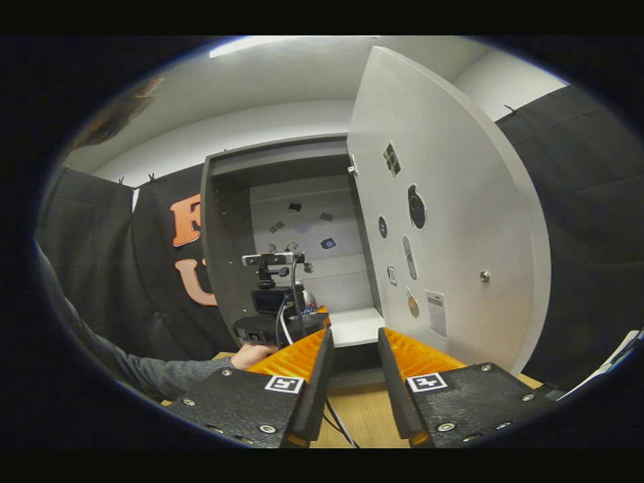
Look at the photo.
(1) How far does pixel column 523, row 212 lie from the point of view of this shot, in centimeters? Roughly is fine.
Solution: 7 centimeters
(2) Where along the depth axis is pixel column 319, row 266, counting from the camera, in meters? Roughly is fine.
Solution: 0.82 meters
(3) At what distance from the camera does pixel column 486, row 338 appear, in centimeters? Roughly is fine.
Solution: 10 centimeters
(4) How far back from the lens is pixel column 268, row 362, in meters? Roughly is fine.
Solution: 0.09 meters
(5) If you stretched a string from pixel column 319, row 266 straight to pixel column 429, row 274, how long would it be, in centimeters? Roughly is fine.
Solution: 64 centimeters
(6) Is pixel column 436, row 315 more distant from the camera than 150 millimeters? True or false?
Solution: true
